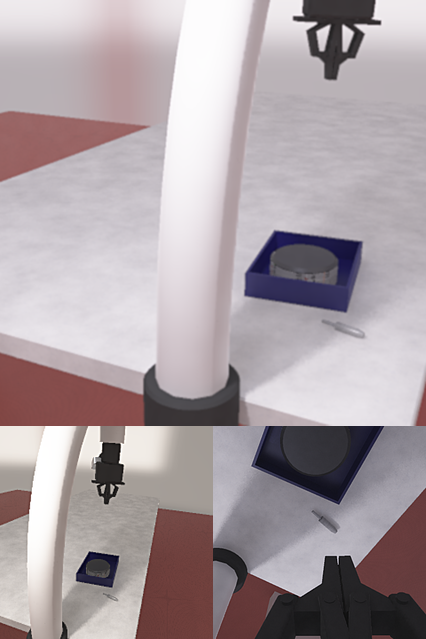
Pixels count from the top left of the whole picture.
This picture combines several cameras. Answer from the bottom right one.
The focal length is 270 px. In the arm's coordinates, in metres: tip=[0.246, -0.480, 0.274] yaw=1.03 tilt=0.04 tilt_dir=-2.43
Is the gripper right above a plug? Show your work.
Plug: pixel (325, 523)
Where the gripper would land: (328, 445)
Offset right in the picture ~ -0.002 m
Offset up in the picture ~ -0.123 m
Picture right, in the arm's axes = (cos(yaw), sin(yaw)) = (cos(1.03), sin(1.03)) = (0.515, 0.857)
Picture up, in the arm's axes = (-sin(yaw), cos(yaw)) = (-0.857, 0.515)
Move = offset right * picture right + offset up * picture up = -0.002 * (0.515, 0.857) + (-0.123) * (-0.857, 0.515) = (0.104, -0.065) m
New position = tip + move = (0.246, -0.480) + (0.104, -0.065) = (0.350, -0.545) m
Length of the move = sqrt(0.104**2 + (-0.065)**2) = 0.123 m
Lined up (within 0.02 m)? 0.123 >= 0.02, so no
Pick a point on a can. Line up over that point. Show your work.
Can: pixel (315, 439)
Where the gripper would land: (328, 445)
Offset right in the picture ~ -0.016 m
Offset up in the picture ~ 0.007 m
Picture right, in the arm's axes = (cos(yaw), sin(yaw)) = (cos(1.03), sin(1.03)) = (0.515, 0.857)
Picture up, in the arm's axes = (-sin(yaw), cos(yaw)) = (-0.857, 0.515)
Move = offset right * picture right + offset up * picture up = -0.016 * (0.515, 0.857) + 0.007 * (-0.857, 0.515) = (-0.014, -0.010) m
New position = tip + move = (0.246, -0.480) + (-0.014, -0.010) = (0.232, -0.490) m
Length of the move = sqrt((-0.014)**2 + (-0.010)**2) = 0.017 m
Already lined up (within 0.02 m)? 0.017 < 0.02, so yes
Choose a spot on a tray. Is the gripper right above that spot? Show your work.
Tray: pixel (362, 427)
Where the gripper would land: (328, 445)
Offset right in the picture ~ 0.042 m
Offset up in the picture ~ 0.014 m
Picture right, in the arm's axes = (cos(yaw), sin(yaw)) = (cos(1.03), sin(1.03)) = (0.515, 0.857)
Picture up, in the arm's axes = (-sin(yaw), cos(yaw)) = (-0.857, 0.515)
Move = offset right * picture right + offset up * picture up = 0.042 * (0.515, 0.857) + 0.014 * (-0.857, 0.515) = (0.010, 0.043) m
New position = tip + move = (0.246, -0.480) + (0.010, 0.043) = (0.256, -0.437) m
Length of the move = sqrt(0.010**2 + 0.043**2) = 0.044 m
Lined up (within 0.02 m)? 0.044 >= 0.02, so no
